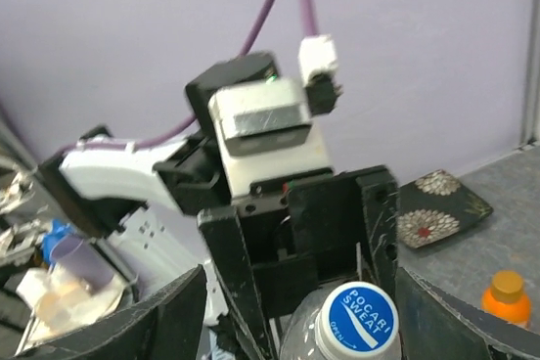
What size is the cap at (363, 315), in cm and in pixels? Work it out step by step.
Real size: about 3.4 cm
Edges: (328, 359), (383, 291)
Size in pixels = sqrt((383 - 328)^2 + (359 - 291)^2) = 87 px
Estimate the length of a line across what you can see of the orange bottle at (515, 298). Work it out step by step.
Real size: about 6.4 cm
Edges: (490, 286), (531, 306)
Size in pixels = sqrt((531 - 490)^2 + (306 - 286)^2) = 46 px
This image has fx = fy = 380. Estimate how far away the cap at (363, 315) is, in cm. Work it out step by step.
Depth = focal length * real size / size in pixels = 380 * 3.4 / 87 = 14.9 cm
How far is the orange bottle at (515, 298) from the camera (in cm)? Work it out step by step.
Depth = focal length * real size / size in pixels = 380 * 6.4 / 46 = 52.9 cm
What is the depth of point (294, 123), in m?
0.174
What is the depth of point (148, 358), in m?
0.094
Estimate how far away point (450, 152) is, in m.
0.922
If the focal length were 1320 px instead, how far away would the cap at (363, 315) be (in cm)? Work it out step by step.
Depth = focal length * real size / size in pixels = 1320 * 3.4 / 87 = 51.6 cm
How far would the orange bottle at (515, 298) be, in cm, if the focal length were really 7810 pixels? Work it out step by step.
Depth = focal length * real size / size in pixels = 7810 * 6.4 / 46 = 1086.6 cm
